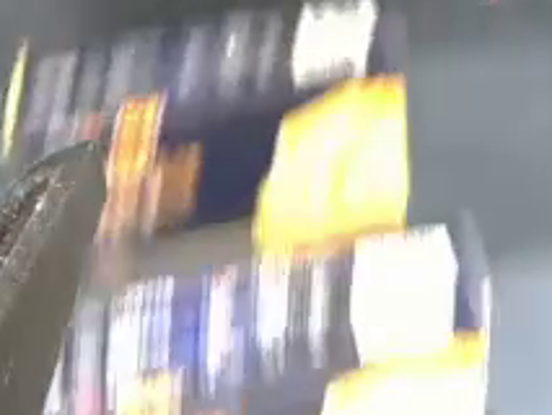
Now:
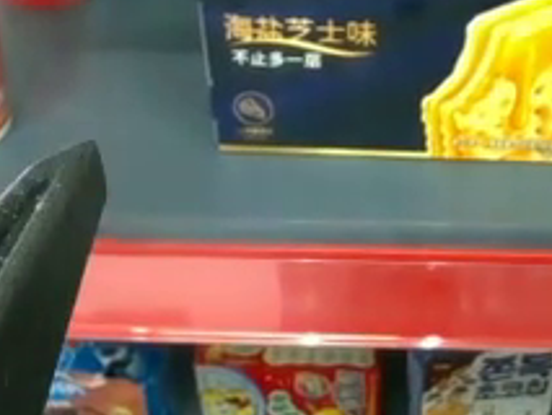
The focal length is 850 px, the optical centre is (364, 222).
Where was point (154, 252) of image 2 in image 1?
out of view
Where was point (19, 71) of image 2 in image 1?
out of view
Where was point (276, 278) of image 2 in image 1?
out of view
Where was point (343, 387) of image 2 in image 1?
out of view
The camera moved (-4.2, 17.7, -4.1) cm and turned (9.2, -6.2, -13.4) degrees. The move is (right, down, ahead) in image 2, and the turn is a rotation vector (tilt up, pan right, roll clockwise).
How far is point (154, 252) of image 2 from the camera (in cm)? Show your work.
In image 1: out of view, so can't triangulate
Estimated depth ≈ 31.2 cm
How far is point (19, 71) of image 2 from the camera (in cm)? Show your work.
In image 1: out of view, so can't triangulate
Estimated depth ≈ 39.6 cm
